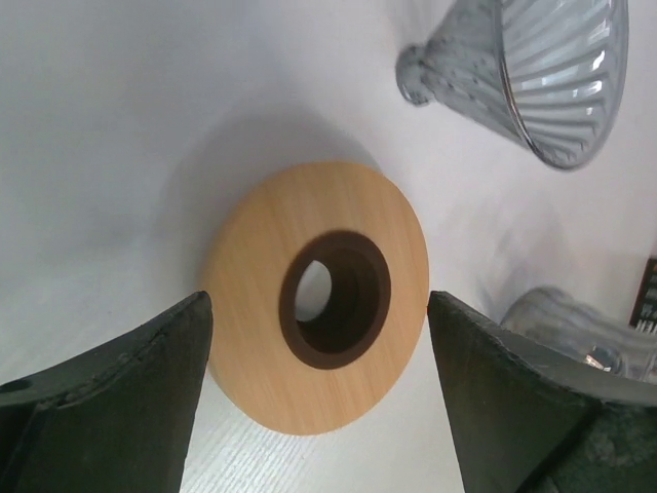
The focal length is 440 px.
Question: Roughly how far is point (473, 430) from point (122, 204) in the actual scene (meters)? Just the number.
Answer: 0.136

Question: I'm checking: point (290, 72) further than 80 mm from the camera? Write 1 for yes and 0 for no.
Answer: 1

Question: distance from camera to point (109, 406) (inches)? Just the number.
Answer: 3.1

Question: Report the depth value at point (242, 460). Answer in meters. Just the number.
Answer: 0.201

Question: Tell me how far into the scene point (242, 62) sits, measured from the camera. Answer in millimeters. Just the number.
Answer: 181

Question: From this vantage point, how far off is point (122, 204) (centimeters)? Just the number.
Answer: 15.9

